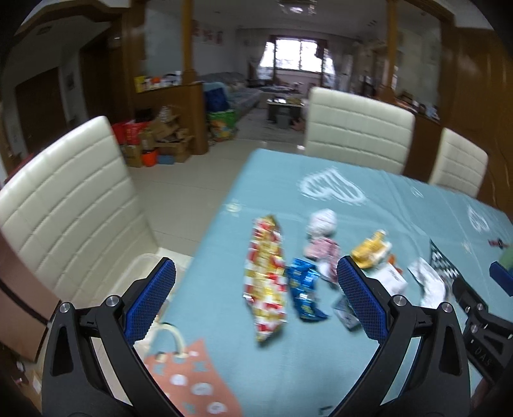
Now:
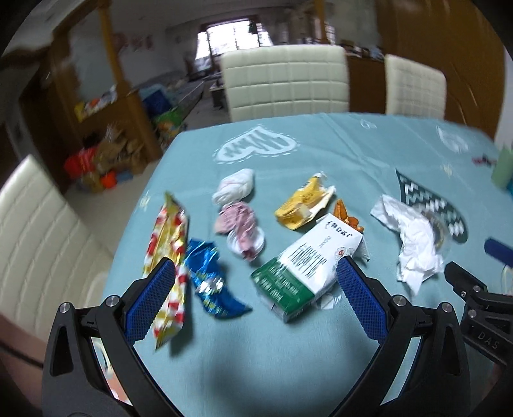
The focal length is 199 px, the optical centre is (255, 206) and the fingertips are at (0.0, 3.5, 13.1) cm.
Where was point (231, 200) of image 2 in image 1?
[322, 234]
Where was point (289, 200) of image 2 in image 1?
[360, 245]
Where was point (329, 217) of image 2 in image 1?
[390, 266]
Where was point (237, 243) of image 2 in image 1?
[326, 269]
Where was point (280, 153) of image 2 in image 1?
[352, 202]
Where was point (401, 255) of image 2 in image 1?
[421, 300]
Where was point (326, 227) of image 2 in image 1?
[388, 272]
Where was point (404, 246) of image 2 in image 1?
[425, 295]
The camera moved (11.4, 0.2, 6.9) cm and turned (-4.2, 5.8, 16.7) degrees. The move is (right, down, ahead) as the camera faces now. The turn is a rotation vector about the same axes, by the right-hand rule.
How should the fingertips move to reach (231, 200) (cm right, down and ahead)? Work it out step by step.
Match in image 1: (322, 234)
Lens distortion: small
Without the rotation = (322, 234) rotated by (4.2, -5.8, -16.7) degrees = (303, 202)
Parallax in x = 303 − 231 = 72 px
Pixels from centre = 303 − 255 = 48 px
Depth = (focal length × move right − pixels from centre × move ahead) ÷ parallax = (199 × 11.4 − 48 × 6.9) ÷ 72 = (2268.6 − 331.2) ÷ 72 = 1937.4 ÷ 72 = 26.9 cm
Right of the camera = (x − centre x) × depth ÷ focal length = (231 − 255) × 26.9 ÷ 199 = -3.2 cm
Down from the camera = (y − centre y) × depth ÷ focal length = (200 − 206) × 26.9 ÷ 199 = -0.8 cm
From the fingertips = (right, down, depth) − fingertips = (-3.2, -0.8, 26.9) − (0.0, 3.5, 13.1) = (-3.2, -4.3, 13.8) cm
Between the fingers? no
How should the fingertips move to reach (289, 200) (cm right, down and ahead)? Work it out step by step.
Match in image 1: (360, 245)
Lens distortion: too large to triangulate
Estimated depth ≈ 24.1 cm
Right of the camera = (x − centre x) × depth ÷ focal length = (289 − 255) × 24.1 ÷ 199 = 4.1 cm
Down from the camera = (y − centre y) × depth ÷ focal length = (200 − 206) × 24.1 ÷ 199 = -0.7 cm
From the fingertips = (right, down, depth) − fingertips = (4.1, -0.7, 24.1) − (0.0, 3.5, 13.1) = (4.1, -4.2, 11.0) cm
Between the fingers? no
